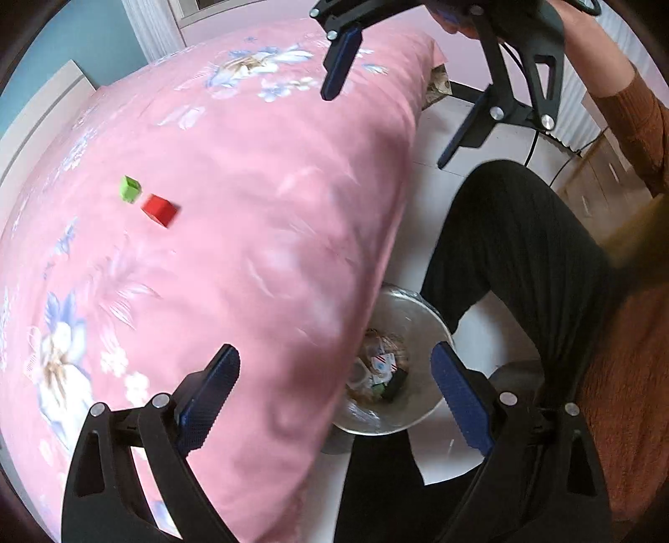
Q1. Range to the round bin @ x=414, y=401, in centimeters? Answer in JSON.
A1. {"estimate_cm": 42.7}

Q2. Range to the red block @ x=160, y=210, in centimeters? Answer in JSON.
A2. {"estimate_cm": 18.8}

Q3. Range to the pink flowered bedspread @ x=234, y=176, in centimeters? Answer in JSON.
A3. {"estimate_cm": 22.0}

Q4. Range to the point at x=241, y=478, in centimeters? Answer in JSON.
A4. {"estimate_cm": 13.8}

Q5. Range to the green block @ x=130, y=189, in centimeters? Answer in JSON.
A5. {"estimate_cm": 21.9}

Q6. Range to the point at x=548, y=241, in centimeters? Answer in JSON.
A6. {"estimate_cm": 25.9}

